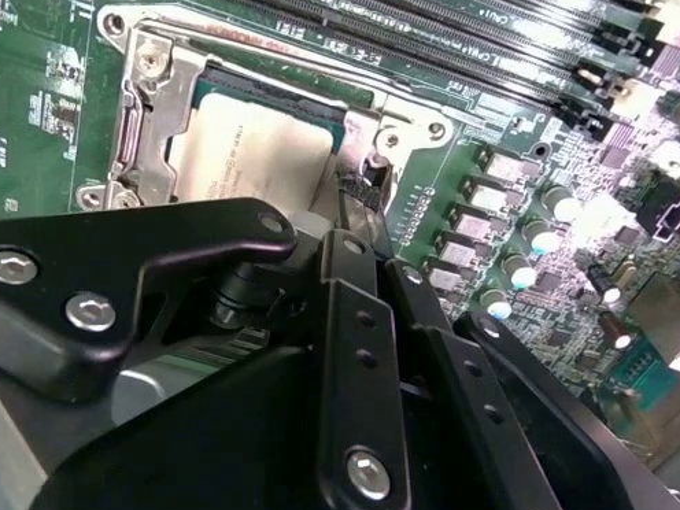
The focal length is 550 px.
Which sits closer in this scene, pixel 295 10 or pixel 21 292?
pixel 21 292

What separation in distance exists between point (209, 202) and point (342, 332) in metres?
0.043

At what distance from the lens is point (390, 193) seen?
0.161m

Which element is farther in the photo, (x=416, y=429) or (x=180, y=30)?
(x=180, y=30)

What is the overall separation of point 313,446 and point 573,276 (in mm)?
146

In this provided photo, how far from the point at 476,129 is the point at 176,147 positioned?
8.7 cm

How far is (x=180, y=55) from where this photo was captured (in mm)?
139

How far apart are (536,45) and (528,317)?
0.095 m

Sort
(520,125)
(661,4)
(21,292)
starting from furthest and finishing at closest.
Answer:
(520,125) → (661,4) → (21,292)

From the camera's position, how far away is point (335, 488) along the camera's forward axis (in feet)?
0.204

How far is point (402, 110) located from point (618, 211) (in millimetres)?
78

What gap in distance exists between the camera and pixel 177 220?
0.101 m

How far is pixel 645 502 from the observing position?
0.302 ft

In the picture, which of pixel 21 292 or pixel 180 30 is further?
pixel 180 30

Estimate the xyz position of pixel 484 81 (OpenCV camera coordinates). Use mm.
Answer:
(39, -48, 150)

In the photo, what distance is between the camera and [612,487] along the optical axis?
0.308ft

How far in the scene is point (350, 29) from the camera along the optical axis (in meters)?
0.142

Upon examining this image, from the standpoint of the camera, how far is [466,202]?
166 millimetres

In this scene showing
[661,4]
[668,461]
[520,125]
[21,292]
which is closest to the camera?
[21,292]

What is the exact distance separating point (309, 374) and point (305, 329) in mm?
15

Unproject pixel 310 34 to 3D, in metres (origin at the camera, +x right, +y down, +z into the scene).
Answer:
(-0.008, -0.058, 0.142)

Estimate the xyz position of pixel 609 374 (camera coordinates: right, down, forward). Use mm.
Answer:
(102, 45, 212)

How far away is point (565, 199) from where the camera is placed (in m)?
0.163
